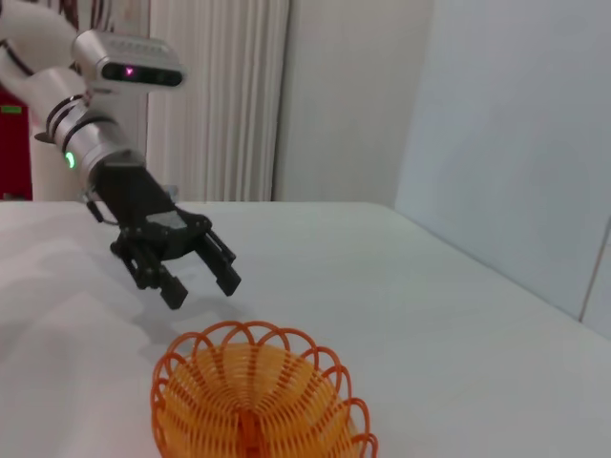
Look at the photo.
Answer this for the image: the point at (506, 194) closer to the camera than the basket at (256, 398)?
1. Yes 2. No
2
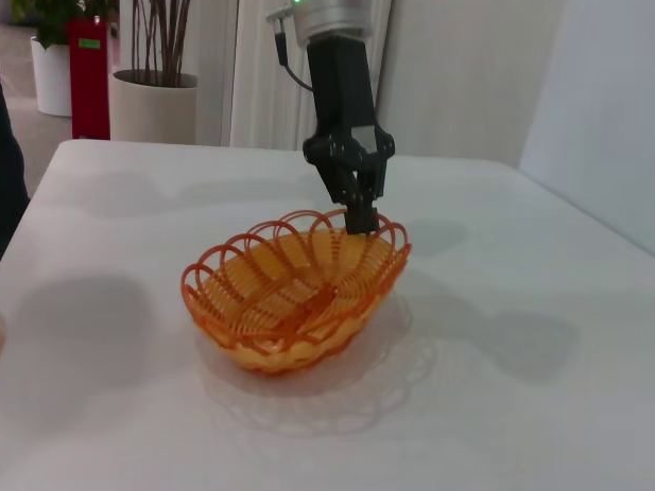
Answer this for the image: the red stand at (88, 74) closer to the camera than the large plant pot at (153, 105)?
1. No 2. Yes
1
